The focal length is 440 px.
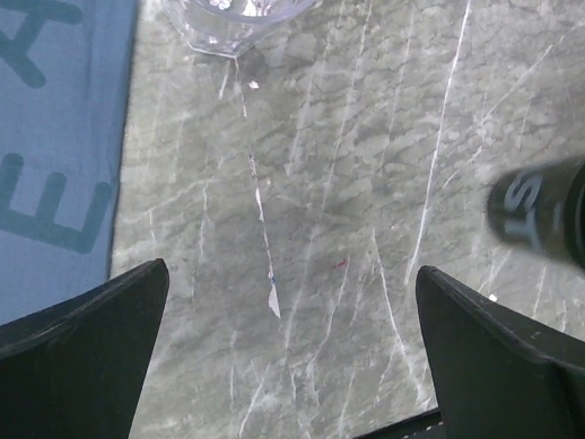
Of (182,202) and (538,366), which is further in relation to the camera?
(182,202)

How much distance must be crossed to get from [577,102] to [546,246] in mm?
160

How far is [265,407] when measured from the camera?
11.70 inches

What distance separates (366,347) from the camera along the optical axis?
316mm

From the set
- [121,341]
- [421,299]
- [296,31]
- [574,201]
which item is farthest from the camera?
[296,31]

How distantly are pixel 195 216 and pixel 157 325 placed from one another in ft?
0.454

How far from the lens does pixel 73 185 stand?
9.88 inches

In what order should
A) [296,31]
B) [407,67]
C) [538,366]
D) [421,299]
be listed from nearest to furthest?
[538,366] → [421,299] → [296,31] → [407,67]

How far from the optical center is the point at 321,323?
30.5 cm

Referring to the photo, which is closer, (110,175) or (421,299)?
(421,299)

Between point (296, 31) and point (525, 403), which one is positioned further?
point (296, 31)

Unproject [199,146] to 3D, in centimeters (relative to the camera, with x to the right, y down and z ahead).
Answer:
(-5.7, -4.5, 27.3)

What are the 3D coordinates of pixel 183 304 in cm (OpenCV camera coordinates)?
(-6.8, 5.3, 27.7)

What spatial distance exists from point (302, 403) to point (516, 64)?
0.988ft

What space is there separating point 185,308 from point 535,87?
313mm

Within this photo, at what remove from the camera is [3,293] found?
245mm

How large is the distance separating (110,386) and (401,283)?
0.245m

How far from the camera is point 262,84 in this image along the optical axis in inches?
11.07

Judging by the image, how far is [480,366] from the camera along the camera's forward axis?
0.306 ft

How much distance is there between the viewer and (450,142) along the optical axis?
0.324 m

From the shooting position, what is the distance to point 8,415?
73 millimetres

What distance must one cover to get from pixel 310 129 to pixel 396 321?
15.2 cm

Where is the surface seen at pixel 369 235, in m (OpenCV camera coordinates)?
(0.055, 0.011, 0.310)
